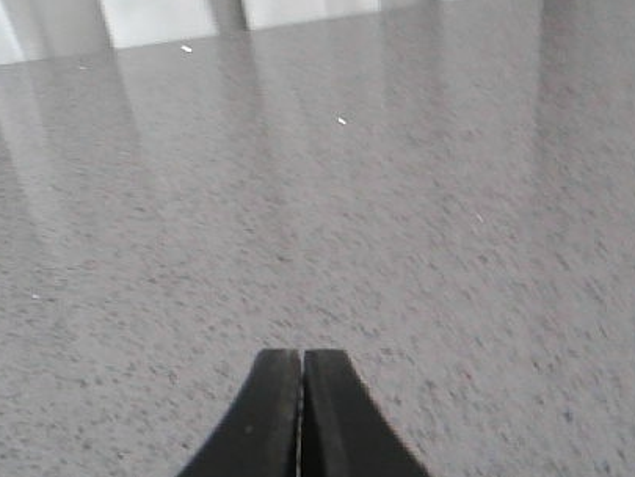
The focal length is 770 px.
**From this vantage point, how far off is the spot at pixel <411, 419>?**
0.255 m.

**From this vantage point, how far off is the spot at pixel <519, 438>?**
0.241 m.

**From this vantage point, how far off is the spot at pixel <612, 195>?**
0.362 m.

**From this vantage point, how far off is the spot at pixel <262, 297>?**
0.329 m.

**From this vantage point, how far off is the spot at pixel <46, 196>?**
0.453 m.

